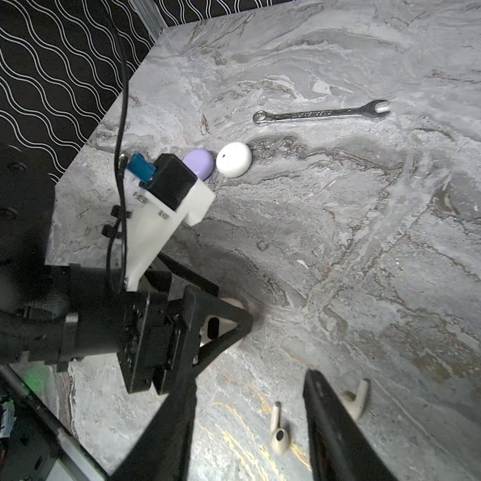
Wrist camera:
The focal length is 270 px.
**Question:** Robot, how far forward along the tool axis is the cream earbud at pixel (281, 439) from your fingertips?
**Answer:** ~6.0 centimetres

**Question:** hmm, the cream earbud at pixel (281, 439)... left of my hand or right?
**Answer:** Right

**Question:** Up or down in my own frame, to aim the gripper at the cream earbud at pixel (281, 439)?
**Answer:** Down

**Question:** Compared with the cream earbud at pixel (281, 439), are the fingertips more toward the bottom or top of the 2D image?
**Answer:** Top

